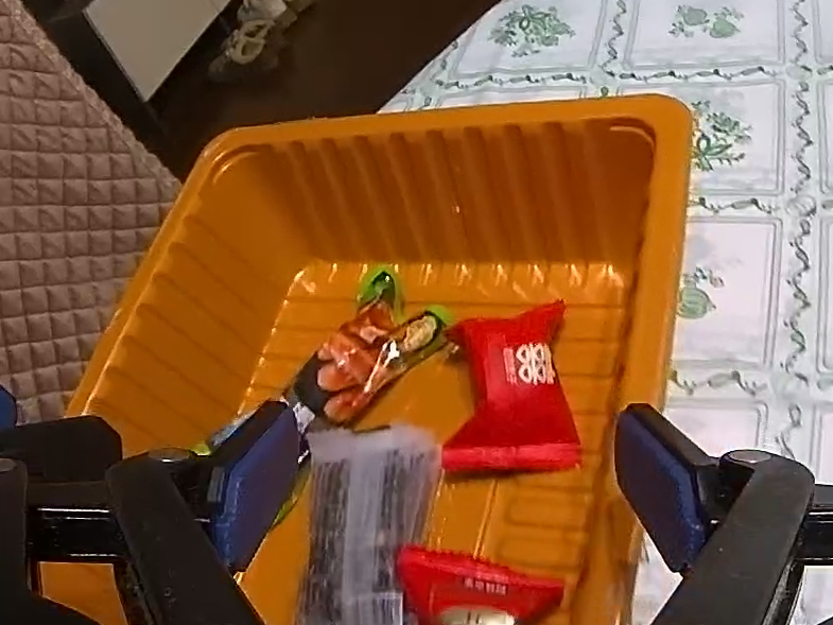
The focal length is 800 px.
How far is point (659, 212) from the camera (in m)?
0.244
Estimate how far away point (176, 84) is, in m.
2.157
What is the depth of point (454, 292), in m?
0.334
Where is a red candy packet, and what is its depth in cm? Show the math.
Pixel: (520, 426)
Opposite edges: (508, 318), (511, 470)
Apparent size = √((511 − 508)² + (470 − 318)²) = 152 px
Actual size ≈ 5.4 cm
Distance = focal length × actual size ÷ apparent size = 800 × 5.4 ÷ 152 = 28.4 cm
